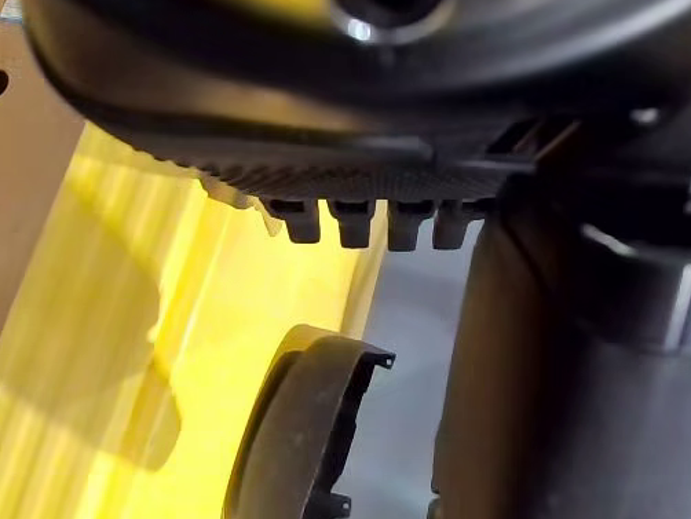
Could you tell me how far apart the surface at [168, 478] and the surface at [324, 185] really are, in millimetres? It comes to 116 mm.
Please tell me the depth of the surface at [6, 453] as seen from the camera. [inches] About 4.2 in from the camera.
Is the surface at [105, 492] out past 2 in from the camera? Yes
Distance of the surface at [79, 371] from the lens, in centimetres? About 10.7 cm.
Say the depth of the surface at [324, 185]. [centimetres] It's about 7.3 cm away.
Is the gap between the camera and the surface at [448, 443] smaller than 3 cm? No
